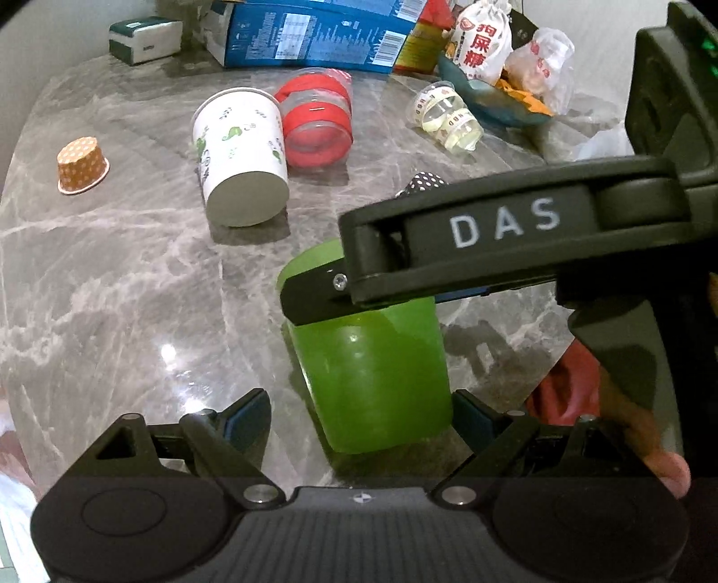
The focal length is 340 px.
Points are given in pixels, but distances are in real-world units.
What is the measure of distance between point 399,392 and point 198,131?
0.201m

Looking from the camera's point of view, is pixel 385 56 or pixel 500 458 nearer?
pixel 500 458

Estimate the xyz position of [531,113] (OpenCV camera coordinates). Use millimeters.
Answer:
(284, -338, 420)

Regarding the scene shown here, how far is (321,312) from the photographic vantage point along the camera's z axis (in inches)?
3.98

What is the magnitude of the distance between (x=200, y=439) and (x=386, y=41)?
0.595 meters

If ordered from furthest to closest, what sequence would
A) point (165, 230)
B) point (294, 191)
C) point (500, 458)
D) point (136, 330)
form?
point (294, 191), point (165, 230), point (136, 330), point (500, 458)

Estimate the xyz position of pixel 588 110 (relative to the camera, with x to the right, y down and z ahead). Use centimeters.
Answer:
(46.7, -42.4, 45.6)

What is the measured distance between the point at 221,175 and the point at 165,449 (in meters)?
0.141

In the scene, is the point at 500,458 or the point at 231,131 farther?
the point at 231,131

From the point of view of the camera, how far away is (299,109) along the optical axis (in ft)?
0.693

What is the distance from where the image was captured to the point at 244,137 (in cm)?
16.6

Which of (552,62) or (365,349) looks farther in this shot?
(552,62)

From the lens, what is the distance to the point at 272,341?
0.172 meters

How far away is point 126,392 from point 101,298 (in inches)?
2.35

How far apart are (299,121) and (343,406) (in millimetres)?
198

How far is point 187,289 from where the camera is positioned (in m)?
0.170

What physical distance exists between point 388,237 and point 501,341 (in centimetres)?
19.4

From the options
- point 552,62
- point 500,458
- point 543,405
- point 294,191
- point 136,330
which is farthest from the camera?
point 543,405

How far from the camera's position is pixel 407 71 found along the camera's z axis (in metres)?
0.522

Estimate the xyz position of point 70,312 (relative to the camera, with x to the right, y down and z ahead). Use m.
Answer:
(-0.162, -0.004, 0.137)

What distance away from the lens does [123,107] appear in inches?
9.32

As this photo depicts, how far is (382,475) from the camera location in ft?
0.510

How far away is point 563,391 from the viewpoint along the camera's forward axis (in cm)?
59.9
